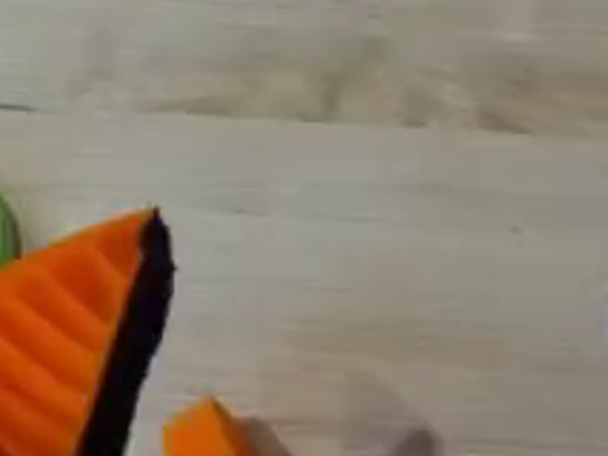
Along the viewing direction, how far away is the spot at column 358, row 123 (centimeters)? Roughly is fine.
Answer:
about 45 centimetres
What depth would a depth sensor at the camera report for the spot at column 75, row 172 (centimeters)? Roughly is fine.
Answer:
about 46 centimetres
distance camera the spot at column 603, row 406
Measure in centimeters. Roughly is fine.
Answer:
about 39 centimetres
